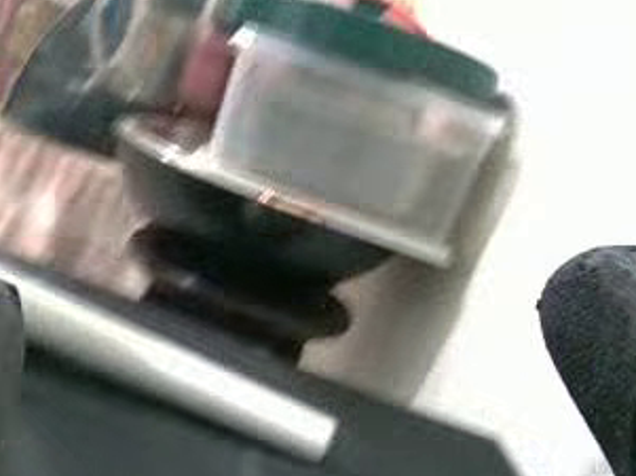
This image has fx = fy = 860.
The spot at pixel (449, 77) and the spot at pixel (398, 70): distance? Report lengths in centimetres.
Around 5 cm

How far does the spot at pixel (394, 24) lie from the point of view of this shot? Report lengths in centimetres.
Around 86 cm

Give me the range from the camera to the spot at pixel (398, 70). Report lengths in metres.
Around 0.88 m

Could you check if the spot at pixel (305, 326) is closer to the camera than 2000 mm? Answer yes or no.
Yes

